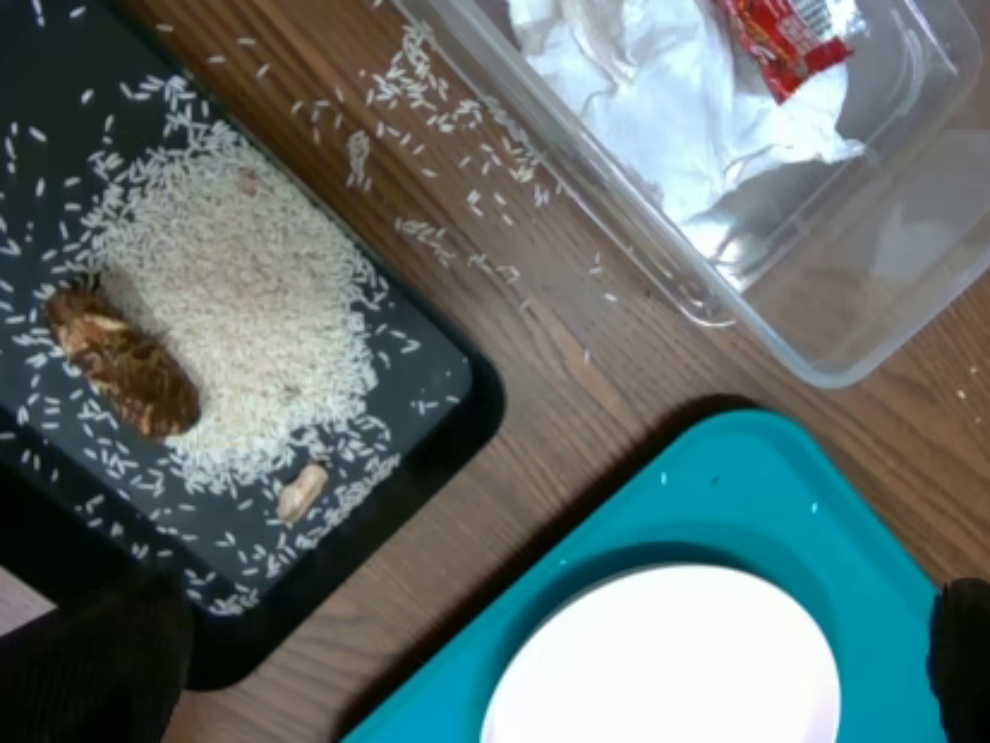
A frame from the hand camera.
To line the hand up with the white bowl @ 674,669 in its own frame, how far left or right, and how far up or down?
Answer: right 2 inches and down 10 inches
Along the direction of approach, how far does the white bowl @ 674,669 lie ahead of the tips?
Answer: 8 inches
